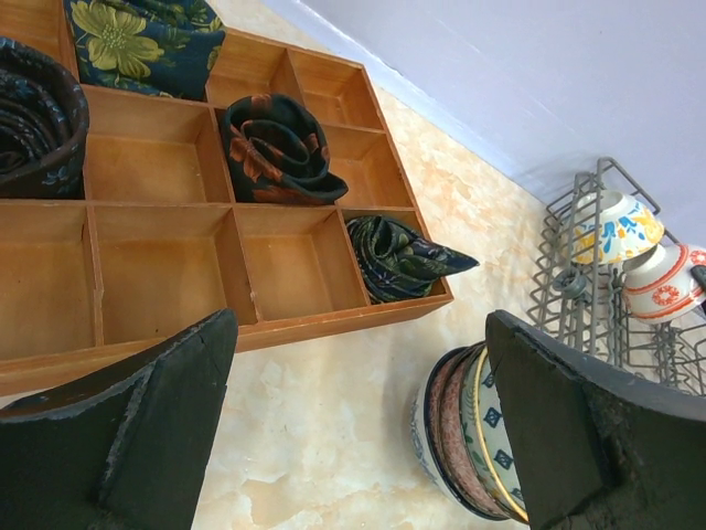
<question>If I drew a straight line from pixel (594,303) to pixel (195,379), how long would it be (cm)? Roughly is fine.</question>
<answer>39 cm.</answer>
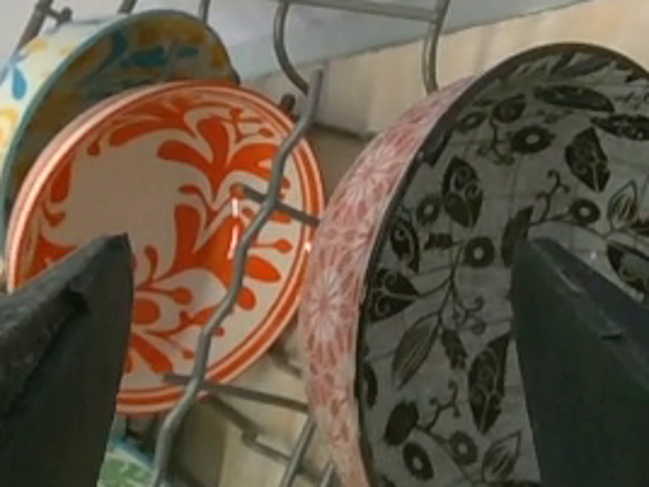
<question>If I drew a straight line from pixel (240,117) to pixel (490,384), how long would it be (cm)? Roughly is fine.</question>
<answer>13 cm.</answer>
